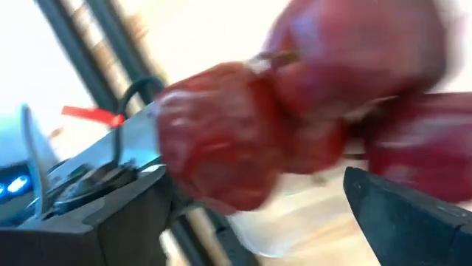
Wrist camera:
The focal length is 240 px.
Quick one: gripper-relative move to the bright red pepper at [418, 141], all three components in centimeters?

The end effector reaches the bright red pepper at [418, 141] with its fingertips after moving 8.2 centimeters right, 1.1 centimeters up and 1.7 centimeters forward.

